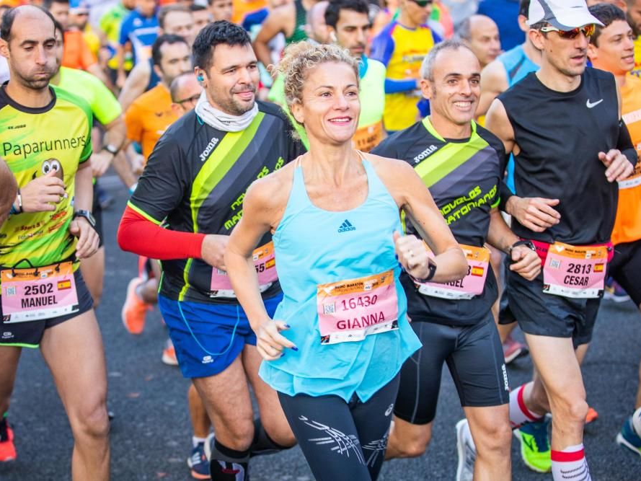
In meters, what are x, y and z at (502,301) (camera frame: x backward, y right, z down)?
(-4.53, 0.88, 0.30)

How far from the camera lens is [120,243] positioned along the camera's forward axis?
4.26 m

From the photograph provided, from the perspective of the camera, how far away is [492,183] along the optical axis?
4164mm

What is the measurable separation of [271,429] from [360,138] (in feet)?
7.89

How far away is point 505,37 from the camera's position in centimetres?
860

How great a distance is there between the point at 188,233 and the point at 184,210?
241 mm

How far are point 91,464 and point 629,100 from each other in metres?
3.28

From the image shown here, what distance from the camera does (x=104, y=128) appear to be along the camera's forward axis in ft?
20.0

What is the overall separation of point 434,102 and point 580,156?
0.70 metres

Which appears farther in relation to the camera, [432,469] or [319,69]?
[432,469]

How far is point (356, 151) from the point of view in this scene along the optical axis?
3529 millimetres

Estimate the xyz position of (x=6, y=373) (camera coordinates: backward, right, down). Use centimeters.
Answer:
(-456, -152, 65)

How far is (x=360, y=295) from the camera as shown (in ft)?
10.8

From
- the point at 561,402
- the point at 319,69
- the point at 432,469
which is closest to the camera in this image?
the point at 319,69

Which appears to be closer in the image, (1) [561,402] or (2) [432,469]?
(1) [561,402]

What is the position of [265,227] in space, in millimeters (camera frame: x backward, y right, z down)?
(-3394, -198, -47)

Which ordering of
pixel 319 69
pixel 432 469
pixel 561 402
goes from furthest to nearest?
pixel 432 469
pixel 561 402
pixel 319 69

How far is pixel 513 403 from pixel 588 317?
0.68 m

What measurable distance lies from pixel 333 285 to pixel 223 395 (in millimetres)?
1245

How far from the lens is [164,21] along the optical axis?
8.07 metres

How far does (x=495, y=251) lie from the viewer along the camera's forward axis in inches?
236

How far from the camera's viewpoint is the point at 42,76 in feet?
14.3
